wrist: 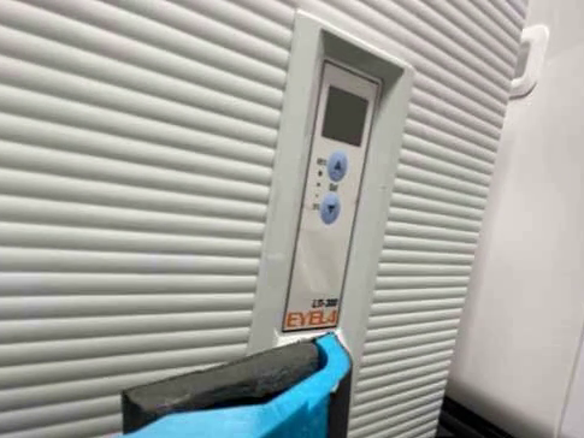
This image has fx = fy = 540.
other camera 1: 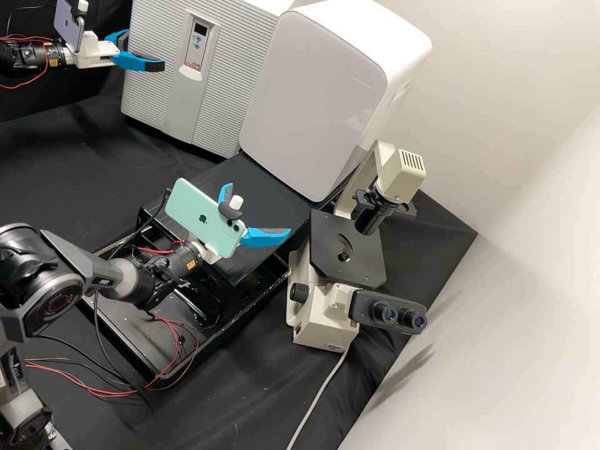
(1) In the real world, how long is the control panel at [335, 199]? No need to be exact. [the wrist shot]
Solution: 12cm.
